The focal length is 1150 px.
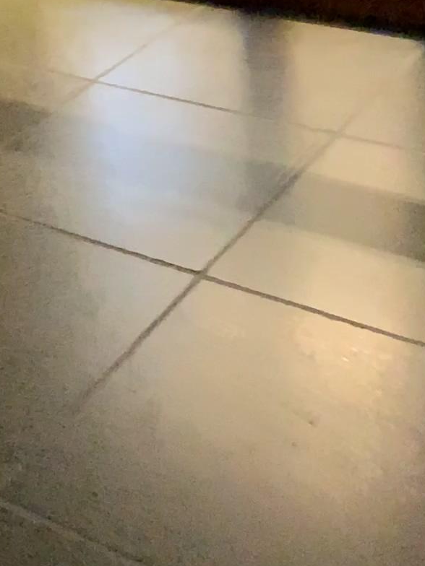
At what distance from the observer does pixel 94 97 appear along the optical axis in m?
3.04

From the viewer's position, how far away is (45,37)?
3.41 meters

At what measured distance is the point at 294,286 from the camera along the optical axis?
2.31m

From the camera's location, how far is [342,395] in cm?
205

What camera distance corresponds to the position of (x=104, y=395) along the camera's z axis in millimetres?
2062

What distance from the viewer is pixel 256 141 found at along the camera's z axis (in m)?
2.81

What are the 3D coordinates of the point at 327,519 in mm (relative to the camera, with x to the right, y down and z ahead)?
(169, 351, 1815)

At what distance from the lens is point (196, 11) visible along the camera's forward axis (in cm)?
356

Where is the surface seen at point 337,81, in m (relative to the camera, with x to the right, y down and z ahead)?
(0.34, -0.54, 3.07)

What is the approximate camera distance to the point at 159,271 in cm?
237

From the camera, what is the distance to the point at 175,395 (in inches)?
80.9
